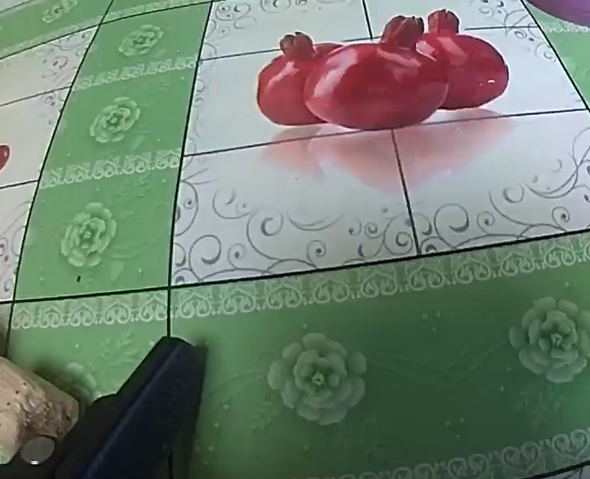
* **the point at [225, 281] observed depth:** 0.13 m.
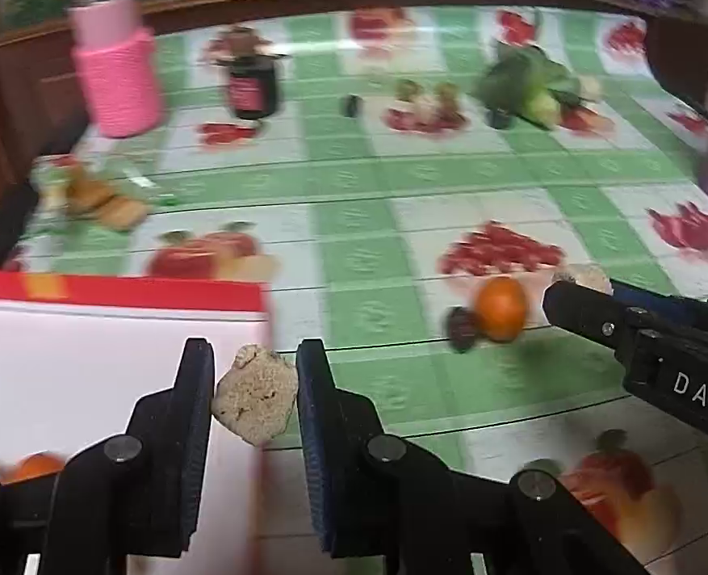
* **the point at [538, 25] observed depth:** 0.58 m.
